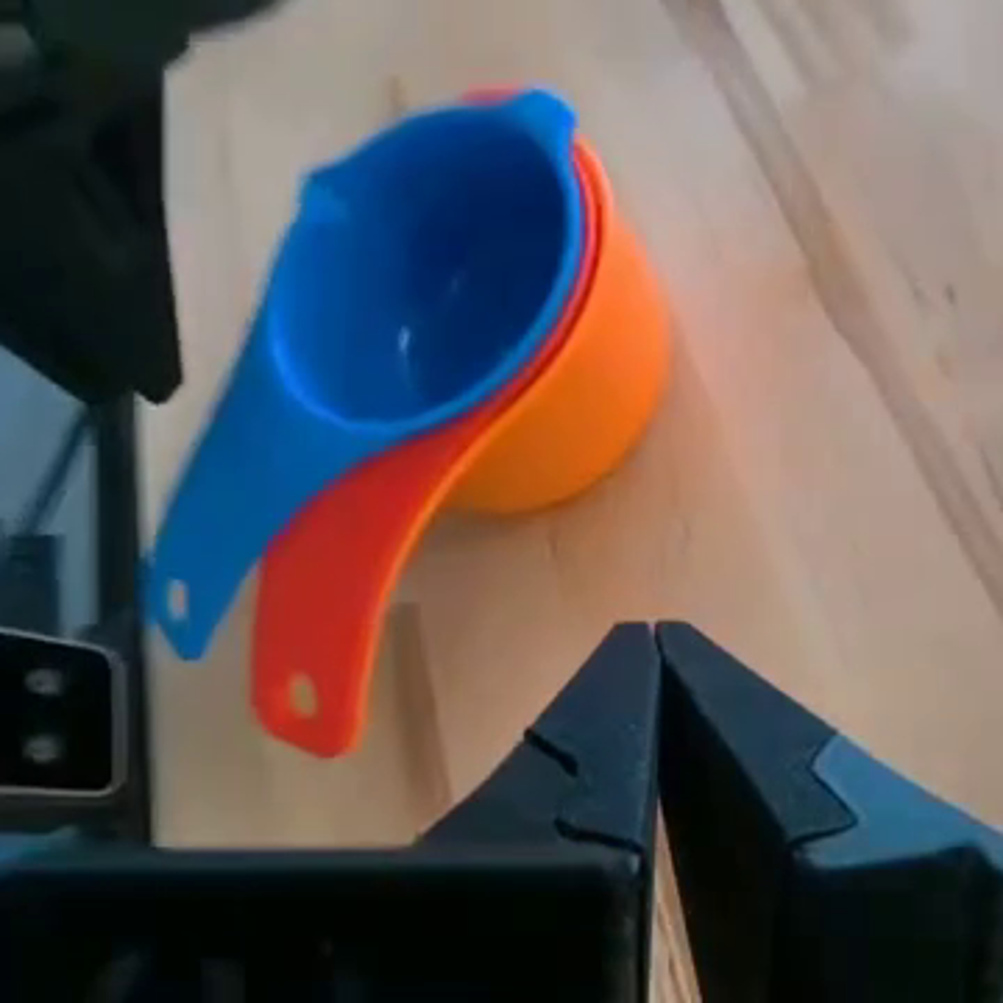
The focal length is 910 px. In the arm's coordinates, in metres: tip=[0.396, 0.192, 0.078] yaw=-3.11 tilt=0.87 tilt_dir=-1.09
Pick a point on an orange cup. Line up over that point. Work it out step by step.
Orange cup: pixel (561, 427)
Going straight down, the gripper lands at: (833, 751)
Error right in the picture: about -0.039 m
Error up in the picture: about 0.062 m
Picture right, in the arm's axes = (cos(yaw), sin(yaw)) = (cos(-3.11), sin(-3.11)) = (-1.000, -0.032)
Picture up, in the arm's axes = (-sin(yaw), cos(yaw)) = (0.032, -1.000)
Move = error right * picture right + error up * picture up = -0.039 * (-1.000, -0.032) + 0.062 * (0.032, -1.000) = (0.041, -0.061) m
Target = tip + move = (0.396, 0.192) + (0.041, -0.061) = (0.437, 0.131) m
Length of the move = sqrt(0.041^2 + (-0.061)^2) = 0.073 m
Lined up before moving (within 0.02 m)? 0.073 >= 0.02, so no
